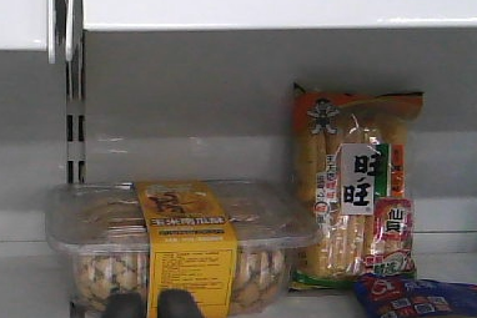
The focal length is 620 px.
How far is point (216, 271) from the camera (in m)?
0.523
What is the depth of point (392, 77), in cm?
64.3
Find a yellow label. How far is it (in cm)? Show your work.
Pixel: (192, 237)
Endpoints: (150, 253), (236, 246)
Size in the image = sqrt((236 - 150)**2 + (253 - 246)**2) = 86 px
Real size ~ 7.1 cm
Depth = focal length * real size / size in the image = 620 * 7.1 / 86 = 51.2 cm
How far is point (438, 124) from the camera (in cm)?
66.6
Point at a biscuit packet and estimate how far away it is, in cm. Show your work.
Pixel: (351, 137)
Endpoints: (349, 284), (357, 95)
Size in the image = sqrt((357 - 349)**2 + (284 - 95)**2) = 189 px
Real size ~ 18.7 cm
Depth = focal length * real size / size in the image = 620 * 18.7 / 189 = 61.3 cm
